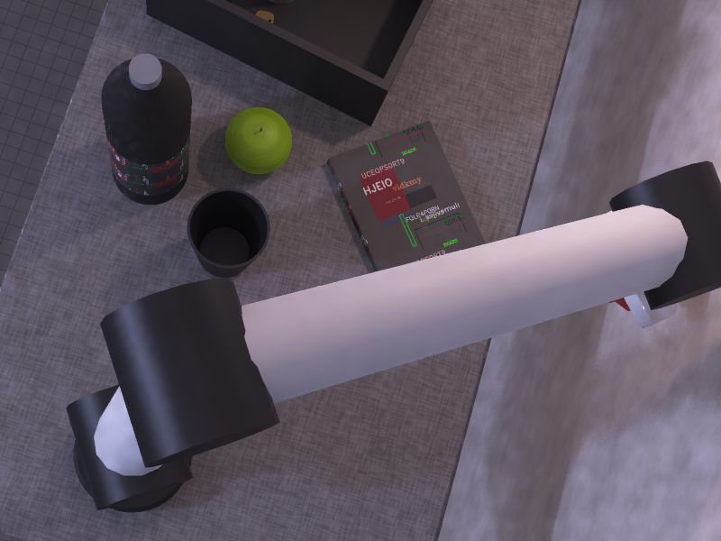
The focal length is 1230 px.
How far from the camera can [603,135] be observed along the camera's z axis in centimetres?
188.3

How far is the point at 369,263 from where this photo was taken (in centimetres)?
145.2

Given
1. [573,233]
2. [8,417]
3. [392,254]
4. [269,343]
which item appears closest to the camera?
[269,343]

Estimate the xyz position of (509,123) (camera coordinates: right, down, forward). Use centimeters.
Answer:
(18.3, -18.1, 151.7)

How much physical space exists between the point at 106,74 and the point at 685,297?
0.73m

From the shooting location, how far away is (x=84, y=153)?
1.43 meters

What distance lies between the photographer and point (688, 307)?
1287 mm

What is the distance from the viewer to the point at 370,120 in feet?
4.83

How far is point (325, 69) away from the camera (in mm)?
1395

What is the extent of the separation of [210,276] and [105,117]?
27.6 centimetres

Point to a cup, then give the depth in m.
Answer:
(228, 231), 1.431 m

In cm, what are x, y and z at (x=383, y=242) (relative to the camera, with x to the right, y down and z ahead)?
(2.7, -3.3, 144.2)

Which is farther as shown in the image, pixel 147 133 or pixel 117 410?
pixel 147 133

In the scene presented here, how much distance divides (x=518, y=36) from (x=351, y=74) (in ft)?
0.91

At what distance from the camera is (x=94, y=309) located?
4.567 feet

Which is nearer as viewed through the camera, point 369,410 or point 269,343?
point 269,343

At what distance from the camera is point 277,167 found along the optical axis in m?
1.42

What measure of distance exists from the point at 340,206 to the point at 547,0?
1.266 feet
